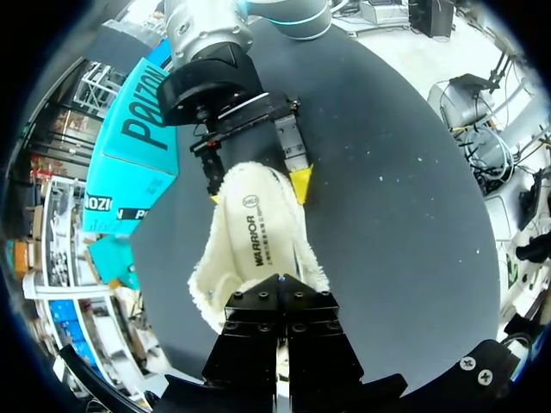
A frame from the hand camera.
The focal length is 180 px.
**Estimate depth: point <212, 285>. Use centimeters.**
12.3 cm

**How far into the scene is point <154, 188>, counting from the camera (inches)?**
11.0 in

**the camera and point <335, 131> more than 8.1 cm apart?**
Yes

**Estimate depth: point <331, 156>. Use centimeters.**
18.2 cm

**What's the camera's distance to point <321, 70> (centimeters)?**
19.6 cm

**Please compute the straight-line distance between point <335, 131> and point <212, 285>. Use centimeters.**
19.3 cm

